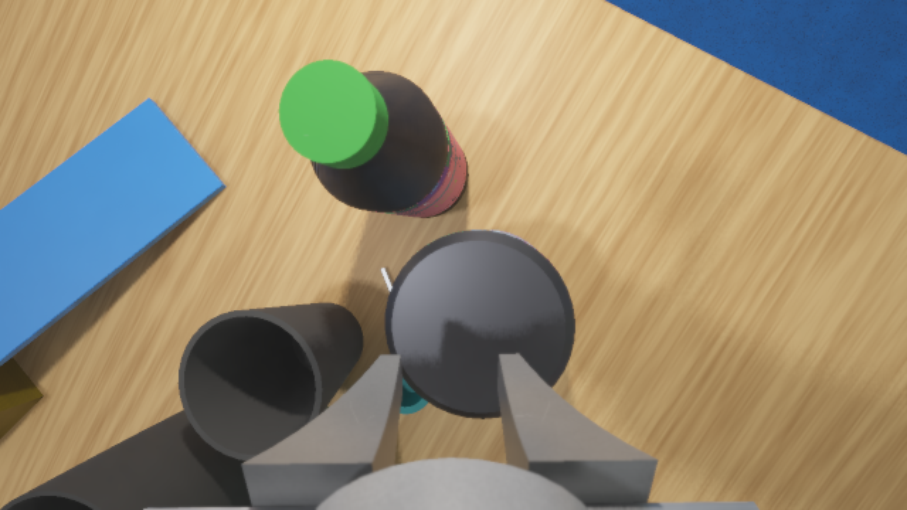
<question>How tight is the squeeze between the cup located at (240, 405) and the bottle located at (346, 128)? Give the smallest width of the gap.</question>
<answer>6.2 cm</answer>
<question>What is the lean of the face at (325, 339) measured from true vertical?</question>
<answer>7 deg</answer>
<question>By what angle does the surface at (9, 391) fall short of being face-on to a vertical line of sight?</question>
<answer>90 deg</answer>
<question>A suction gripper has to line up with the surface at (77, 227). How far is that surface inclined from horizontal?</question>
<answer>13 deg</answer>
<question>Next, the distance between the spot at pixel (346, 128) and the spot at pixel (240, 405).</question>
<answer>17.6 cm</answer>
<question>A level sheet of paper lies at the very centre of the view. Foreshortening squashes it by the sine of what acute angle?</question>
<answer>82 deg</answer>
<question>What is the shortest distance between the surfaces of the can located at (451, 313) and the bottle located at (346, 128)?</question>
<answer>1.8 cm</answer>
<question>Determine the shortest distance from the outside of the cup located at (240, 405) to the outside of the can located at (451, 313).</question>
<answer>4.0 cm</answer>
